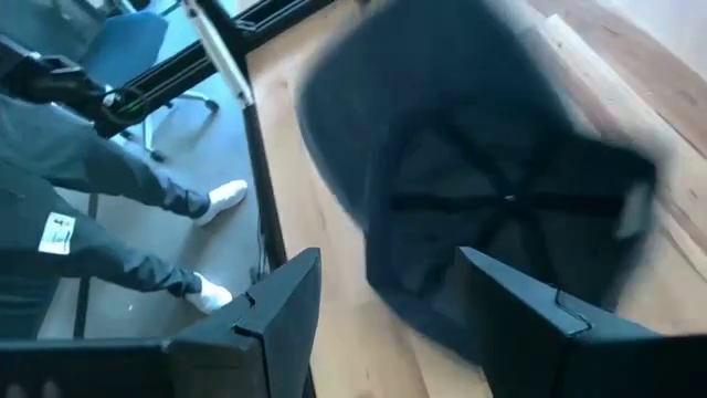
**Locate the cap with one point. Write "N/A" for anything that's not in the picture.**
x=486, y=166

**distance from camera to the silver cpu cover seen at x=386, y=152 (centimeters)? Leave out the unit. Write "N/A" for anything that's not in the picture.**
N/A

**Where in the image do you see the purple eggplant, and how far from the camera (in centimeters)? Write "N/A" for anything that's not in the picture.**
N/A

